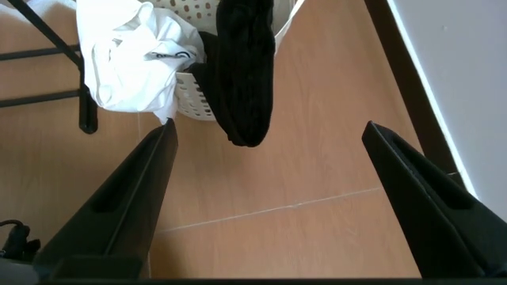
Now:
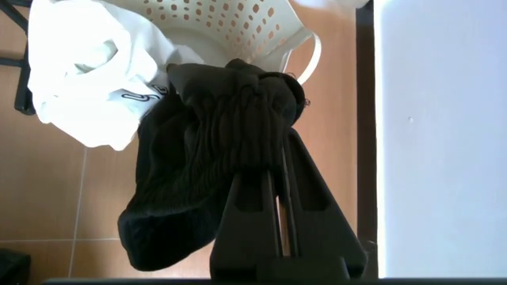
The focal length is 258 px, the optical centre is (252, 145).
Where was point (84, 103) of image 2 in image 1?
[128, 67]
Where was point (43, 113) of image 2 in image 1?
[99, 97]
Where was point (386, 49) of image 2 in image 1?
out of view
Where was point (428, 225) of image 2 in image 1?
out of view
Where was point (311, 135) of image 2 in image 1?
[345, 91]
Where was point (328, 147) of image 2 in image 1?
[366, 98]
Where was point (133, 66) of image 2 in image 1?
[161, 28]
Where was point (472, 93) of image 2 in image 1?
out of view
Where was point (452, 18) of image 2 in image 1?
out of view
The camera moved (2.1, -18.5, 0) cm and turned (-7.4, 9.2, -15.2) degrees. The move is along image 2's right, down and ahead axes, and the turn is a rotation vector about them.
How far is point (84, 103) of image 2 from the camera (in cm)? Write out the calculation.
In image 1: (128, 67)
Lens distortion: small
With the camera's turn undone = (128, 67) rotated by (7.4, -9.2, 15.2) degrees = (98, -22)
Disparity in y = -22 − 103 = -125 px
Pixels from centre = -22 − 145 = -167 px
Depth = (focal length × move down − pixels from centre × move ahead) ÷ disparity = (258 × (-18.5) − (-167) × 0) ÷ (-125) = (-4773 − 0) ÷ (-125) = -4773 ÷ (-125) = 38.2 cm
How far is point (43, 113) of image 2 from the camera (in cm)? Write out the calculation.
In image 1: (99, 97)
Lens distortion: small
With the camera's turn undone = (99, 97) rotated by (7.4, -9.2, 15.2) degrees = (55, 2)
Disparity in y = 2 − 113 = -111 px
Pixels from centre = 2 − 145 = -143 px
Depth = (focal length × move down − pixels from centre × move ahead) ÷ disparity = (258 × (-18.5) − (-143) × 0) ÷ (-111) = (-4773 − 0) ÷ (-111) = -4773 ÷ (-111) = 43.0 cm
